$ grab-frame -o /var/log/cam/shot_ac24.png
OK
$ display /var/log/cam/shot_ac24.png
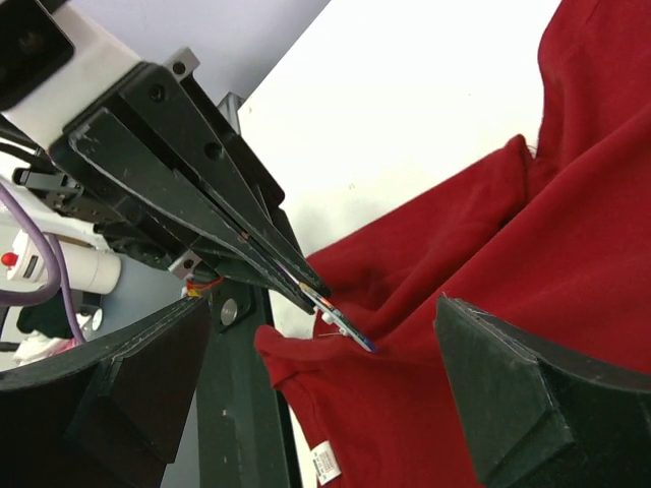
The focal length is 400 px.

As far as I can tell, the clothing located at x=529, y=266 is 23.9 centimetres from the camera.
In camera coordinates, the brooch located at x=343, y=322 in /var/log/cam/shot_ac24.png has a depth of 16.2 centimetres.
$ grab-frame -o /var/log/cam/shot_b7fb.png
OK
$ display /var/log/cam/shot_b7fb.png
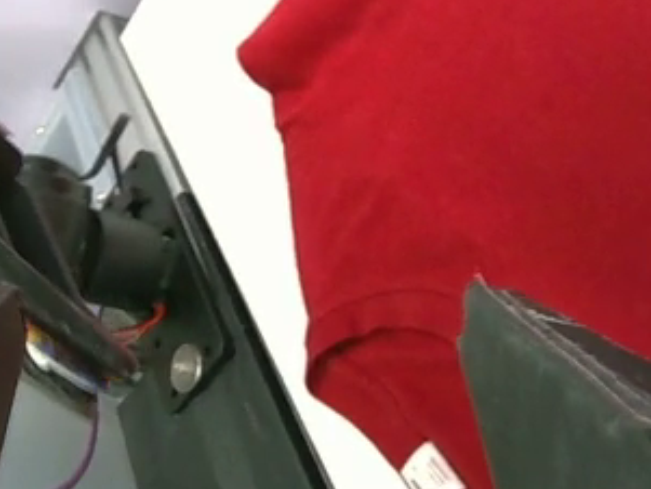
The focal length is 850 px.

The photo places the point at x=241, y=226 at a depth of 53.8 centimetres.
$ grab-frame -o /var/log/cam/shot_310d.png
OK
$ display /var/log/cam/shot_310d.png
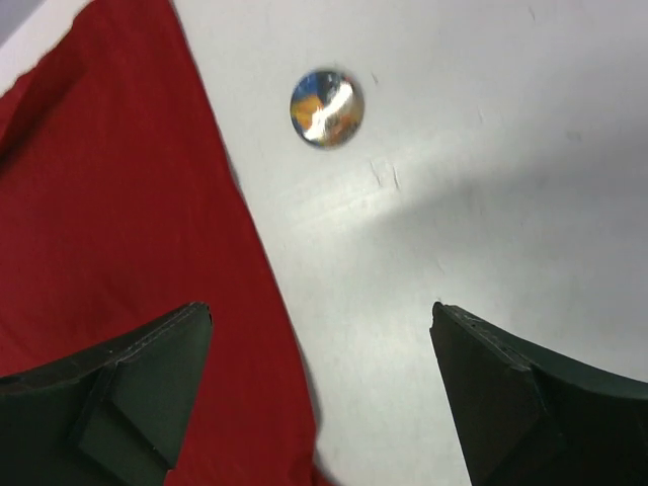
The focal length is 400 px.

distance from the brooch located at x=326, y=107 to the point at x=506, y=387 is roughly 18.5 centimetres
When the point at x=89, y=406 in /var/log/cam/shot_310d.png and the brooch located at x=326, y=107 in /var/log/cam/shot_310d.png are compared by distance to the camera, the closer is the point at x=89, y=406 in /var/log/cam/shot_310d.png.
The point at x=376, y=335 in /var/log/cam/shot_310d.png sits 25.2 centimetres from the camera.
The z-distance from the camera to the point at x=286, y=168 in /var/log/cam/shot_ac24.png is 47.9 centimetres.
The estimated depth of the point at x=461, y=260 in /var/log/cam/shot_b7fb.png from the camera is 40.4 centimetres.
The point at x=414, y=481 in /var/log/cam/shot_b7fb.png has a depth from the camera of 39.5 centimetres.
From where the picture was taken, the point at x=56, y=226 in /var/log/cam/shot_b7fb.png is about 48.9 centimetres away.
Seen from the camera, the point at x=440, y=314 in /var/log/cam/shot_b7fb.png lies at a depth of 40.6 centimetres.
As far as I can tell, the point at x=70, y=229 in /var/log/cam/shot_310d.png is 34.6 centimetres from the camera.
